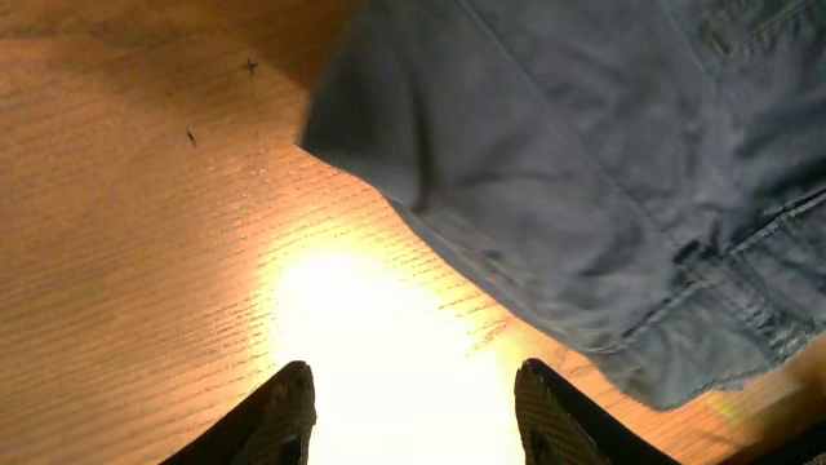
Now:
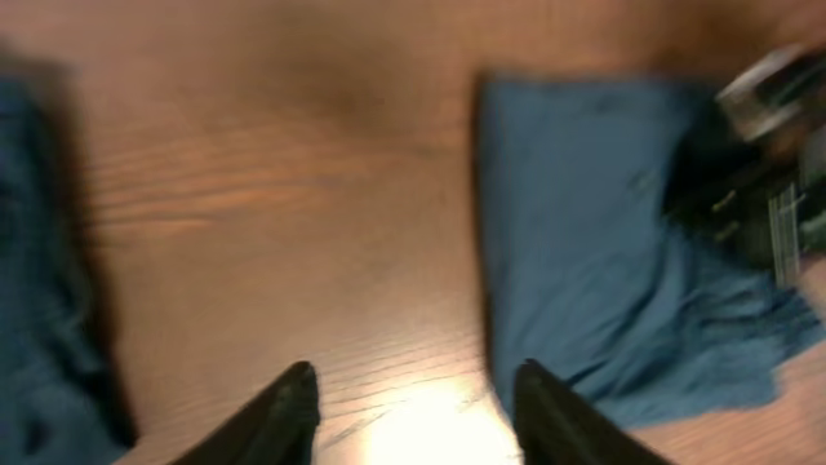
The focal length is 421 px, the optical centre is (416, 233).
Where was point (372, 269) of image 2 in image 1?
[67, 286]
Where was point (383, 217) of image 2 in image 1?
[69, 186]
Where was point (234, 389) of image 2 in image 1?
out of view
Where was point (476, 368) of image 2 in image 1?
hidden
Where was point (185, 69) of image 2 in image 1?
out of view
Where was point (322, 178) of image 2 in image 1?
out of view
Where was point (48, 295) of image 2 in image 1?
out of view
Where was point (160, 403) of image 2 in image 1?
out of view
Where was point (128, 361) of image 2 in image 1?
out of view
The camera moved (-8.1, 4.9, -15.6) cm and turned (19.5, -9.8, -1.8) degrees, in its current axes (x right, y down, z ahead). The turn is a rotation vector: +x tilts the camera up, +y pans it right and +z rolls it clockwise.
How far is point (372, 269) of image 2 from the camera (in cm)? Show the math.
Same point in image 1: (67, 286)
Lens distortion: small
With the camera's turn undone = (67, 286) rotated by (-19.5, 9.8, 1.8) degrees = (145, 418)
Parallax in x = 145 - 372 = -227 px
Pixels from centre = 145 - 416 = -271 px
Depth = (focal length * move right - pixels from centre * move ahead) / parallax = (421 * (-8.1) - (-271) * (-15.6)) / (-227) = (-3410.1 - 4227.6) / (-227) = -7637.7 / (-227) = 33.6 cm
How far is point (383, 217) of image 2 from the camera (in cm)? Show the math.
Same point in image 1: (69, 186)
Lens distortion: small
With the camera's turn undone = (69, 186) rotated by (-19.5, 9.8, 1.8) degrees = (171, 320)
Parallax in x = 171 - 383 = -212 px
Pixels from centre = 171 - 416 = -245 px
Depth = (focal length * move right - pixels from centre * move ahead) / parallax = (421 * (-8.1) - (-245) * (-15.6)) / (-212) = (-3410.1 - 3822) / (-212) = -7232.1 / (-212) = 34.1 cm
